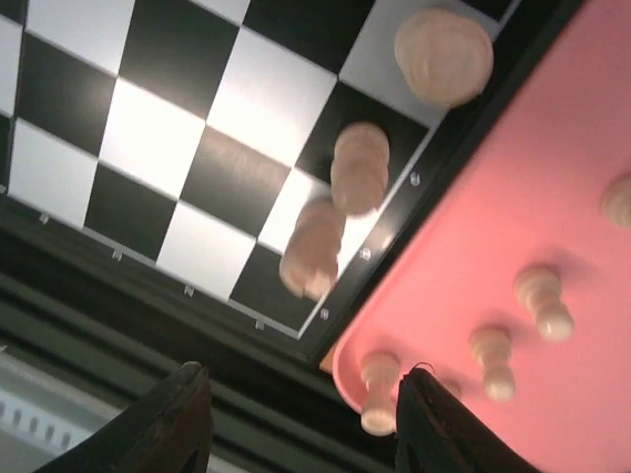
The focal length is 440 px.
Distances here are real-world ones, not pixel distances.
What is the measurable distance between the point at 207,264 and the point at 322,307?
47 mm

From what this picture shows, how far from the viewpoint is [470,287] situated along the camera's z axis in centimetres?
16.9

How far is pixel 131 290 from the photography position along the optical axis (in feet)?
0.72

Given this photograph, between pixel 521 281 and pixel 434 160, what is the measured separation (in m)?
0.06

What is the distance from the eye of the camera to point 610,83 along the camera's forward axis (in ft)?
0.43

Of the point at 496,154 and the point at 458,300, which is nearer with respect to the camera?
the point at 496,154

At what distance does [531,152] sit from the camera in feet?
0.47

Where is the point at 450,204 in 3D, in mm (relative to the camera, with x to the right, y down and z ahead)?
(47, -11, 154)

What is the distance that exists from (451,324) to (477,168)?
67 millimetres

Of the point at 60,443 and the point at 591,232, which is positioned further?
the point at 60,443

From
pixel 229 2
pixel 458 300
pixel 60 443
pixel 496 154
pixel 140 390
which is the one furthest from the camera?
pixel 60 443

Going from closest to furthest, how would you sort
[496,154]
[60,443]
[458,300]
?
[496,154] < [458,300] < [60,443]

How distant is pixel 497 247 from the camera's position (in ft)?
0.53

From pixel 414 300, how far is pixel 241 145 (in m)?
0.09

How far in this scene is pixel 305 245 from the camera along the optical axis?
0.12m

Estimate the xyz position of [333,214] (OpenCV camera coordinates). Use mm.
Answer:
(6, -7, 141)

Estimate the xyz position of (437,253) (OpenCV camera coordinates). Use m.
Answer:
(0.046, 0.006, 0.164)

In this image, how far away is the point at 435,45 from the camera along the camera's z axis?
78mm

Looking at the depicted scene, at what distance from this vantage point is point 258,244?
0.520 feet

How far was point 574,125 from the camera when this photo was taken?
0.448 ft

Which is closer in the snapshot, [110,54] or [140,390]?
[110,54]

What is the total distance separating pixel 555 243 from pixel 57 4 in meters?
0.18

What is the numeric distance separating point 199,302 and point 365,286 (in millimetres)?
68
